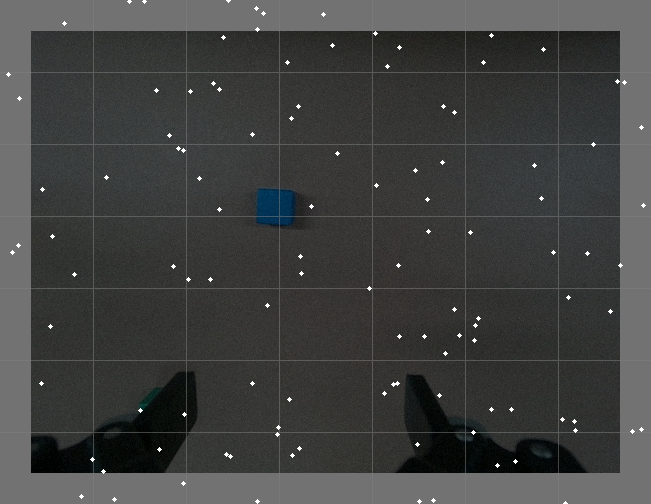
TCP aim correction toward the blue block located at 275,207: 5.8cm to the left, 8.5cm up
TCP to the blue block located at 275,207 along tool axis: 34.2cm
